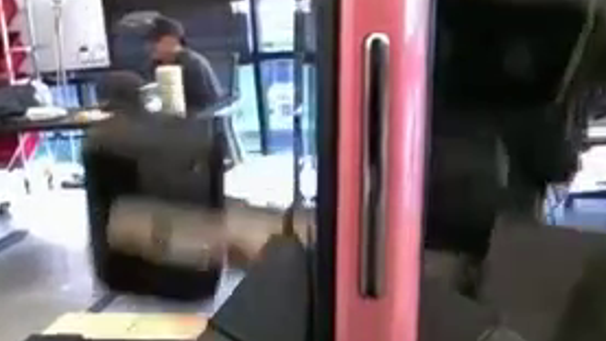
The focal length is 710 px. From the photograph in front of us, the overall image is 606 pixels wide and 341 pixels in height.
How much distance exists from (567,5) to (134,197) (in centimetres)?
11.0

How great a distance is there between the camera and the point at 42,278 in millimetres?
3623

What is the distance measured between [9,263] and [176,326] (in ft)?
11.507

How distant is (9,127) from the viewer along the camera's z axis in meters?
3.553

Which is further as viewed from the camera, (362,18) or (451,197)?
(451,197)

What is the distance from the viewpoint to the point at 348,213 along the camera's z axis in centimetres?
6.9

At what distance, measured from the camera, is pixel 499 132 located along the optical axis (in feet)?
0.569

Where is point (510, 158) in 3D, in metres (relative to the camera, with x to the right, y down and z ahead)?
(0.051, -0.003, 0.177)

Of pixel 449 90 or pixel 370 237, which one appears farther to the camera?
pixel 449 90

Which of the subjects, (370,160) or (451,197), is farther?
(451,197)

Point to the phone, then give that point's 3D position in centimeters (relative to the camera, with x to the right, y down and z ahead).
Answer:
(370, 60), at (0.6, -1.0, 6.7)

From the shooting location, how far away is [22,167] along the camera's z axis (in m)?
4.827

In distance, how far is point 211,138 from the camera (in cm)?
18.4

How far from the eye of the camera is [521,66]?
158 mm

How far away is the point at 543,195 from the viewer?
0.183 m

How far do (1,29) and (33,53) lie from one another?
0.267 m

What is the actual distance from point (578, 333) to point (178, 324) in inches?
26.36

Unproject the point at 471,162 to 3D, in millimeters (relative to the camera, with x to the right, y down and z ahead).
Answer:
(40, -2, 172)
